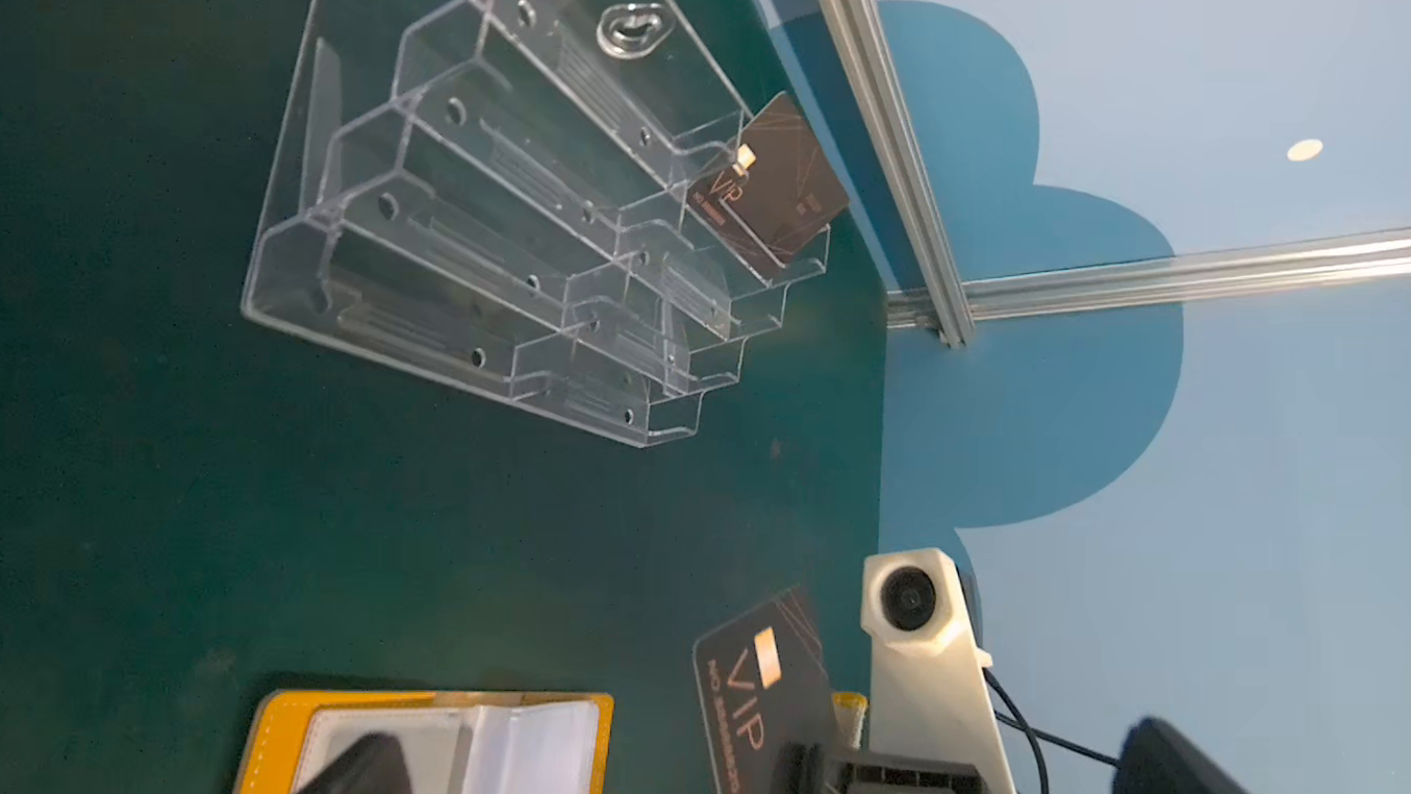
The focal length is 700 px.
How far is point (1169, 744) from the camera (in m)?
0.08
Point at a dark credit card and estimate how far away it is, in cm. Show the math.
Position in the image: (773, 197)
Endpoints: (723, 239), (819, 144)
Size in the image = √((819 − 723)² + (239 − 144)²) = 135 px
Real size ≈ 5.6 cm
Distance from the camera = focal length × real size ÷ size in the image = 700 × 5.6 ÷ 135 = 29.0 cm
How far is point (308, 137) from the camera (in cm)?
19.5
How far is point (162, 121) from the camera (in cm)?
17.5
